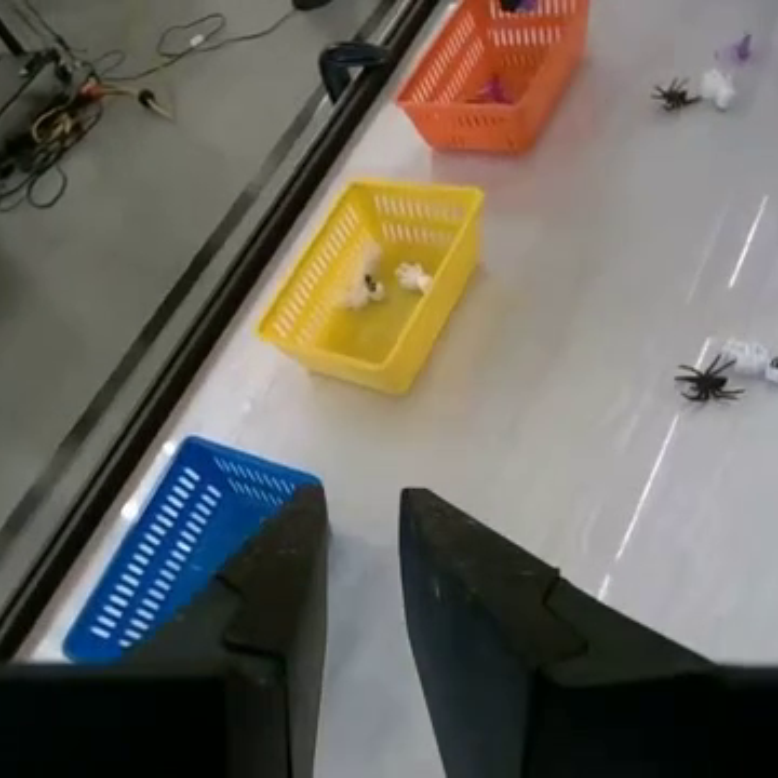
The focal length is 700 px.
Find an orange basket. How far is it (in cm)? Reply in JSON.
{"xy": [493, 72], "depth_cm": 61.7}
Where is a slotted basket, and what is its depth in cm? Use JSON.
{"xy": [223, 487], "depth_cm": 47.9}
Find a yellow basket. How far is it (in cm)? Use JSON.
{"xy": [411, 223], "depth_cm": 52.9}
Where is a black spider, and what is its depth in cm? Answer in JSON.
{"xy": [709, 381], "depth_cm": 39.4}
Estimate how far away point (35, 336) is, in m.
2.251
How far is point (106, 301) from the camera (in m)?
2.192
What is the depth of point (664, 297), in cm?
43.6
